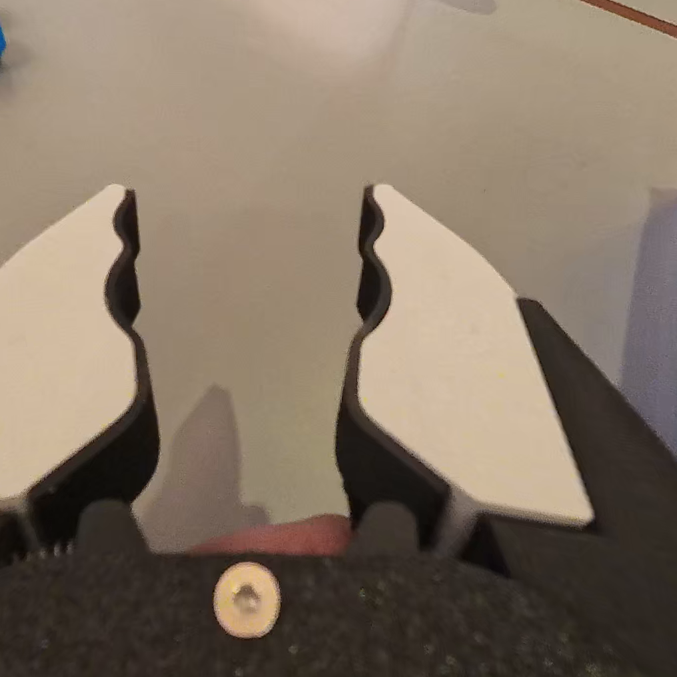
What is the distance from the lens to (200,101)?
261mm

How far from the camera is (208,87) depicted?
267 millimetres

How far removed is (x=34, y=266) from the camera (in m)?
0.09

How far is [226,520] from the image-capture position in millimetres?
189

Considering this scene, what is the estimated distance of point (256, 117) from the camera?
26.7 cm

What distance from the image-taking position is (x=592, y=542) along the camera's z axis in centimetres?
6.8

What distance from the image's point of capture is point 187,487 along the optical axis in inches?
7.42

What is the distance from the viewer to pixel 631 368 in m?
0.26

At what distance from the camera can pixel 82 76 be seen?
246 millimetres
